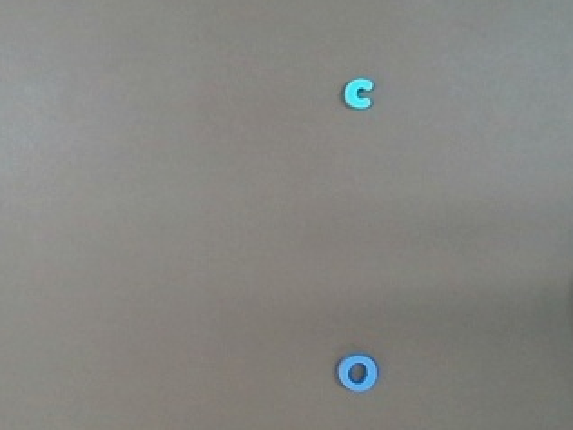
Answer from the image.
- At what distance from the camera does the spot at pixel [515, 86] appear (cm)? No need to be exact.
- Around 63 centimeters
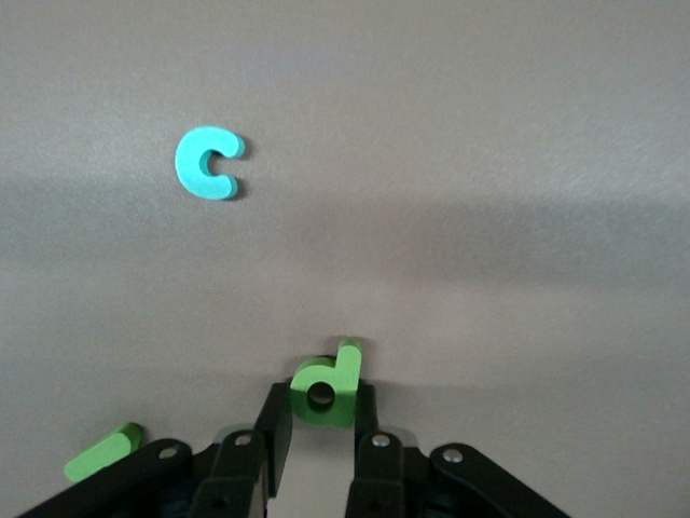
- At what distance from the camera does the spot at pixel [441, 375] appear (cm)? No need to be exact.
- Around 16 centimeters
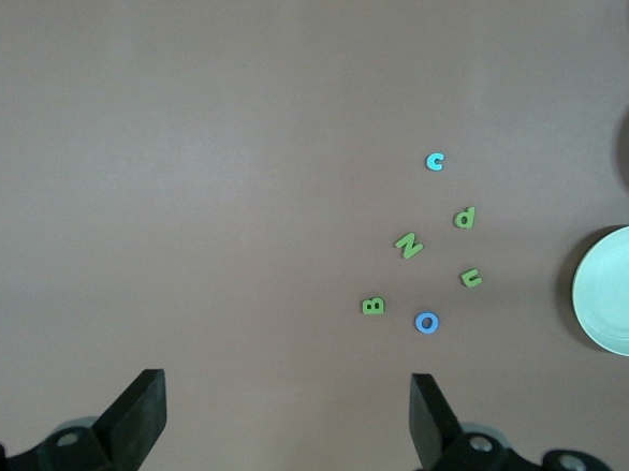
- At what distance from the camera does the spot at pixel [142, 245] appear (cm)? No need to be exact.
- Around 64 centimeters
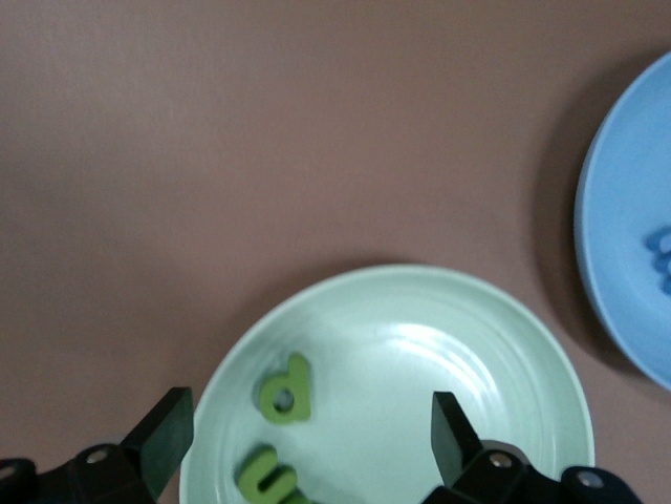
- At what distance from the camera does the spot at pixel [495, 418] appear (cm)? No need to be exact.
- Around 22 centimeters
